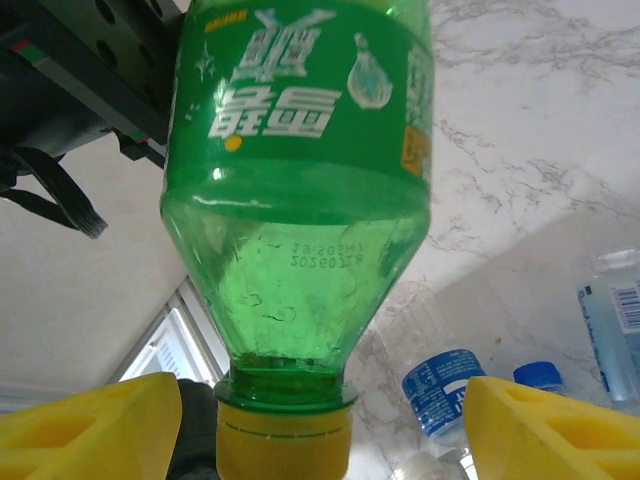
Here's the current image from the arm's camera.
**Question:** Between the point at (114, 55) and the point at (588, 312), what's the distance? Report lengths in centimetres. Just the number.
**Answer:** 30.0

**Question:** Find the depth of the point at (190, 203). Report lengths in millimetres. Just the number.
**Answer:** 75

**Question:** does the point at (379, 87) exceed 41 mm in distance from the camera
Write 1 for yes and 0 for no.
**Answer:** 1

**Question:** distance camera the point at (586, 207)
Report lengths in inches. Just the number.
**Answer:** 13.2

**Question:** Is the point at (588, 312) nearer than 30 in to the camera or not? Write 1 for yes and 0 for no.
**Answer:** 1

